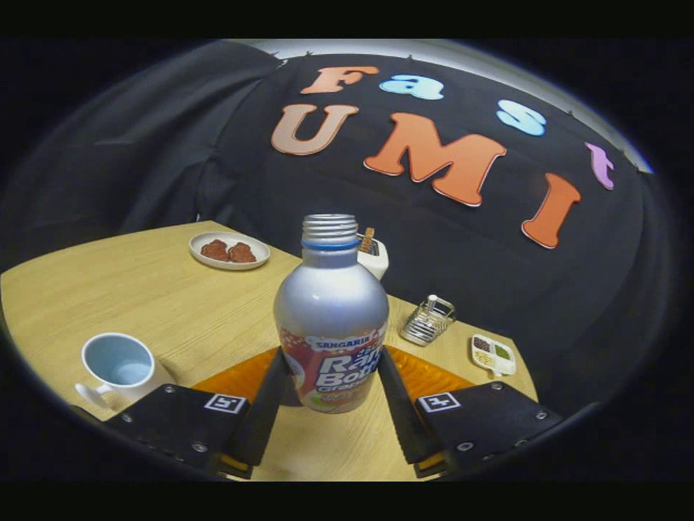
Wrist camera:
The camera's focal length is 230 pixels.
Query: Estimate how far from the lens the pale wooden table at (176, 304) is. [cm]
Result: Approx. 31.3 cm.
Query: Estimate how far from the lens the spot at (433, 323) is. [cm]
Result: Approx. 44.4 cm.
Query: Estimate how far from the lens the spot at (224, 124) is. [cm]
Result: Approx. 68.4 cm.
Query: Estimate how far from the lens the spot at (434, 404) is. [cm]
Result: Approx. 6.9 cm.
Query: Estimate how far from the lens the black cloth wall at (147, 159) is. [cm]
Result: Approx. 51.6 cm.
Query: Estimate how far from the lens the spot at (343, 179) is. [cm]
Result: Approx. 72.0 cm.
